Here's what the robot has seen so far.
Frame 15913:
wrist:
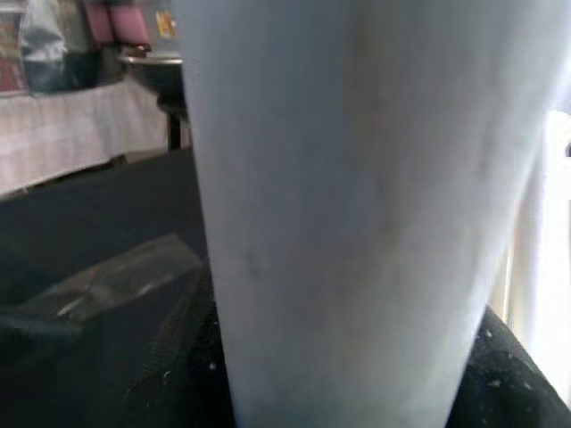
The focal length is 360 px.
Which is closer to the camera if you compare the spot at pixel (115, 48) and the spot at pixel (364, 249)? spot at pixel (364, 249)
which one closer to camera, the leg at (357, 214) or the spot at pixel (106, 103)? leg at (357, 214)
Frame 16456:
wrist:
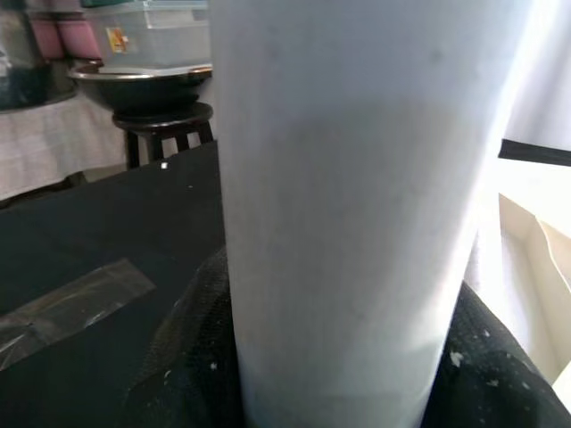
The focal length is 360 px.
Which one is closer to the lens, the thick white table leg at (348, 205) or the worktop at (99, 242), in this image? thick white table leg
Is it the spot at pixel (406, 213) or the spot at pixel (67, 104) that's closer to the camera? spot at pixel (406, 213)
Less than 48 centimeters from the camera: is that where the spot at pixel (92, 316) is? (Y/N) Y
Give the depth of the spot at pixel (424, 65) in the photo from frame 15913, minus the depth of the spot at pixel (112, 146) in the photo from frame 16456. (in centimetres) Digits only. -80.6
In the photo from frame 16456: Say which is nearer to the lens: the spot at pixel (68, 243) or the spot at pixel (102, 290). spot at pixel (102, 290)
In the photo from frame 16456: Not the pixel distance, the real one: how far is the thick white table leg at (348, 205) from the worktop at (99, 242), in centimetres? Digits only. 32.4
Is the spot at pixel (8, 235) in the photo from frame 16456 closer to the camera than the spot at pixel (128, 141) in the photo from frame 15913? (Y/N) Y
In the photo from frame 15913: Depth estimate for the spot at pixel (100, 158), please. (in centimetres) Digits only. 77.8
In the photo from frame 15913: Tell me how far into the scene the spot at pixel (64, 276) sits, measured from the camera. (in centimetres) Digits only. 26.6
